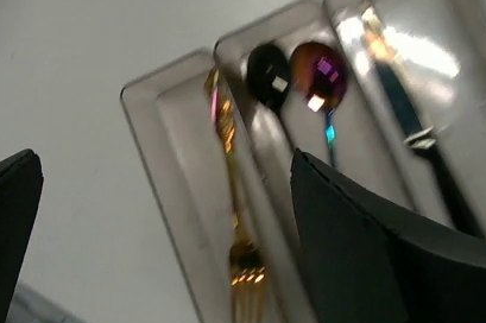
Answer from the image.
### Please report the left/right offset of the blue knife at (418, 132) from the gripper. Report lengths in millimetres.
170mm to the right.

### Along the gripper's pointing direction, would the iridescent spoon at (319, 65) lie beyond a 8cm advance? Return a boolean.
True

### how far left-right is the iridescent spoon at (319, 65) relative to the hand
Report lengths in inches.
3.9in to the right.

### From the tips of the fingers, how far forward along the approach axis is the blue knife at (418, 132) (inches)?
Roughly 4.5in.

